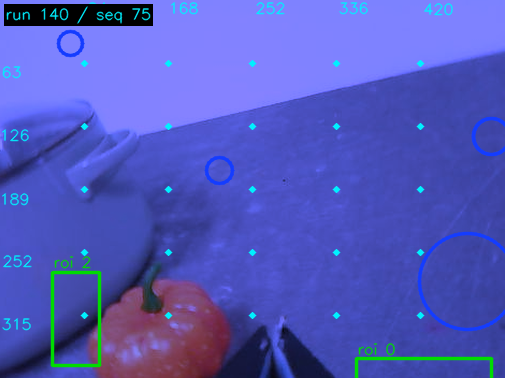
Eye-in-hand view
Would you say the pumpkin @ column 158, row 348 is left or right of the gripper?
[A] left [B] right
[A] left
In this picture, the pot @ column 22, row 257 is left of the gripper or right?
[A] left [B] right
[A] left
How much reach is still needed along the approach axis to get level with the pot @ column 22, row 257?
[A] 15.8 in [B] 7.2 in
[B] 7.2 in
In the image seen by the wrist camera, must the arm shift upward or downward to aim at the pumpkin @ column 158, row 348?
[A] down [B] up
[A] down
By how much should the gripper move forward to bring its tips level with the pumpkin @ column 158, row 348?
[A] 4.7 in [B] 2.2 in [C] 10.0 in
[A] 4.7 in
